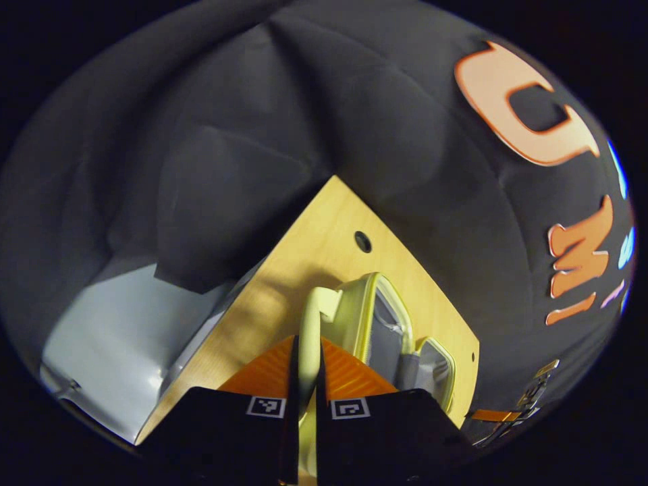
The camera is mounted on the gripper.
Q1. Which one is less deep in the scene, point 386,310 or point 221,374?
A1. point 221,374

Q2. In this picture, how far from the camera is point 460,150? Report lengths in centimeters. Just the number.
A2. 33.4

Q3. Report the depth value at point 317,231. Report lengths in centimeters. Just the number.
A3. 40.6

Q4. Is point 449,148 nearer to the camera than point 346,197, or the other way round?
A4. point 449,148

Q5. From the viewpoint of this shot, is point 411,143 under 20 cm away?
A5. No

